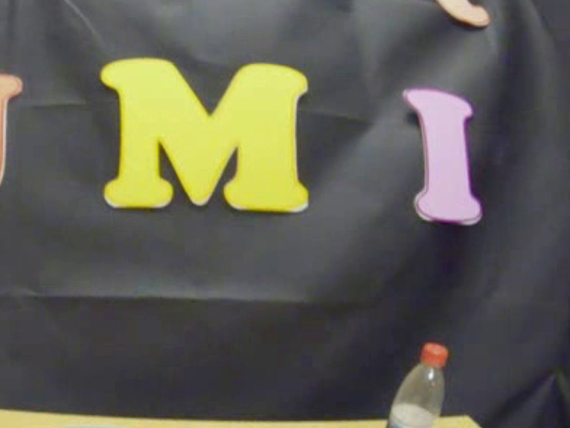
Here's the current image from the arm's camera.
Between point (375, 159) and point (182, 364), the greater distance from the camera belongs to point (375, 159).
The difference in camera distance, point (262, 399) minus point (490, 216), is -16.2 centimeters.
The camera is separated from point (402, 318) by 92.9 centimeters.
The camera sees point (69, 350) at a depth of 71.6 centimeters.
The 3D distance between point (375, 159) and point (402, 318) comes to 35.6 centimeters.
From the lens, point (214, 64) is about 83.1 centimeters away.
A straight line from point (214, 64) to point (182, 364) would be 63.5 centimeters long.
